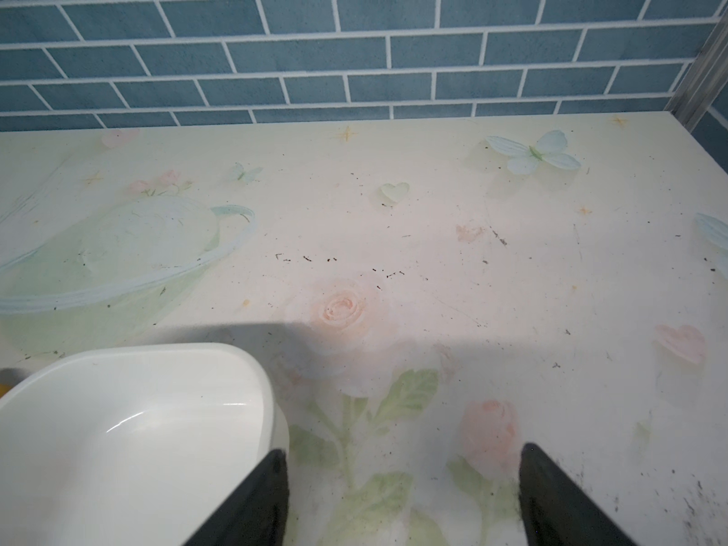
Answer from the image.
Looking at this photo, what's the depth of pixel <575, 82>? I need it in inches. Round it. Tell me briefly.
About 17 inches.
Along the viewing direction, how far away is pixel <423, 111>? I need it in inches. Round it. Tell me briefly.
Approximately 19 inches.
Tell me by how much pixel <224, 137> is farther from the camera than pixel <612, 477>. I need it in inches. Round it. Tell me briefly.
by 11 inches
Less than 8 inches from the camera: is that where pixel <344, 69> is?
no
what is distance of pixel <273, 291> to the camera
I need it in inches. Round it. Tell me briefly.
About 12 inches from the camera.
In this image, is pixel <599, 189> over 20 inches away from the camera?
no
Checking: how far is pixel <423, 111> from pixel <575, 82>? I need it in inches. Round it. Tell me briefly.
Somewhere around 9 inches.
